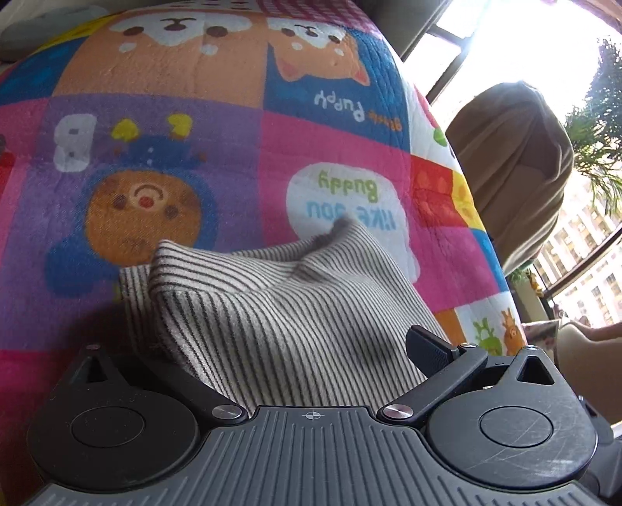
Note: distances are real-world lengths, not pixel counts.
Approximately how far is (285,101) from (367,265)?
17.4cm

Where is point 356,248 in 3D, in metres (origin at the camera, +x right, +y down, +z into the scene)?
(0.026, -0.005, 0.170)

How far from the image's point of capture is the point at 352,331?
0.13 m

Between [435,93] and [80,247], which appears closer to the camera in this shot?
[80,247]

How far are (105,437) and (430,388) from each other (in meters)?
0.08

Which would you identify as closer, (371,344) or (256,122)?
(371,344)

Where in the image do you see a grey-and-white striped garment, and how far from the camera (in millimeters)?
[288,311], 118 millimeters

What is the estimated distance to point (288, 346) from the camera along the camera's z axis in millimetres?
108

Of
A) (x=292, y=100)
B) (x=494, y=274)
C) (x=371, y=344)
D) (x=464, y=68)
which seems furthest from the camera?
(x=464, y=68)

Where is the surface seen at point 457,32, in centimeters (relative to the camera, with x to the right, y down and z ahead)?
(133.9, -205.8, 182.0)

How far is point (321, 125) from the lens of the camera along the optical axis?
262 mm

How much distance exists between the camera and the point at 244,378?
10.1 cm

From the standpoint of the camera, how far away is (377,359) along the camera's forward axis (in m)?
0.13

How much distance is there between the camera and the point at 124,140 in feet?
0.56

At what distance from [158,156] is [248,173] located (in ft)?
0.24

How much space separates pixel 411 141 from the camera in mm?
330

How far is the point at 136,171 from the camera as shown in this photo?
0.18 m

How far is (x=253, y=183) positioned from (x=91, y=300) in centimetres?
14.9

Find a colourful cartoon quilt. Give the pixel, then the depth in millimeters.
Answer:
(163, 129), 188 millimeters
